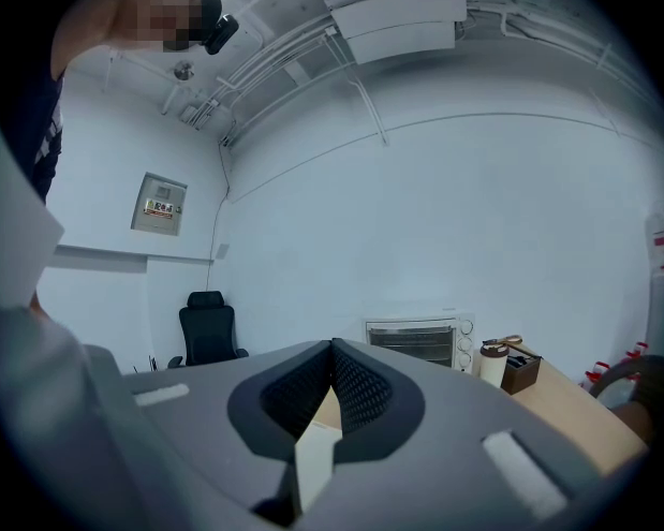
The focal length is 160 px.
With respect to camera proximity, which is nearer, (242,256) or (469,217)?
(469,217)

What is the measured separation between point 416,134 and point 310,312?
1412 millimetres

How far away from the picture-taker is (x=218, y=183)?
163.9 cm

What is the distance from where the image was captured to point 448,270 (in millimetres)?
741

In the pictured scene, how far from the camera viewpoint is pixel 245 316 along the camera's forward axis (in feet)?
4.690

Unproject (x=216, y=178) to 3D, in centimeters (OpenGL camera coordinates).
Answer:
(-143.7, 107.4, -160.9)

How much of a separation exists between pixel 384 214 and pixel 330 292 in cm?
58.6

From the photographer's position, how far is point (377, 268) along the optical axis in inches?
35.91

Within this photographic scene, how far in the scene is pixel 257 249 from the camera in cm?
138.3

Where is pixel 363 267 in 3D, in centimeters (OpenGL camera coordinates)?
(18.4, -1.3, -94.9)

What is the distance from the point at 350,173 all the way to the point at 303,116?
99.2 centimetres

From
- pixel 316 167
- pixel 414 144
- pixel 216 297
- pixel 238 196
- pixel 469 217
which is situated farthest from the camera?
pixel 238 196

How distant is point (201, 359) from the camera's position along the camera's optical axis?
1.141m

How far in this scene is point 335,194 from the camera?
106.2 cm

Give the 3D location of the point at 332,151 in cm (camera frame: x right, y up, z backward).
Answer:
(0.1, 87.6, -109.5)

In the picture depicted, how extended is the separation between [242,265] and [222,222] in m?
0.668

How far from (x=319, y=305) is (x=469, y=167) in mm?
1274

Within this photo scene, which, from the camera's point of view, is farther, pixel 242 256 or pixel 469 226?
pixel 242 256

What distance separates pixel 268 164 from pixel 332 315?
1.543m

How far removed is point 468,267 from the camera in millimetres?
698

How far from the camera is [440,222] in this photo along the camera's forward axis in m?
0.768

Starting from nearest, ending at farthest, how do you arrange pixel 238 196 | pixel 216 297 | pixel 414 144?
pixel 414 144 → pixel 216 297 → pixel 238 196

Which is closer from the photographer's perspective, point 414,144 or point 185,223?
point 414,144
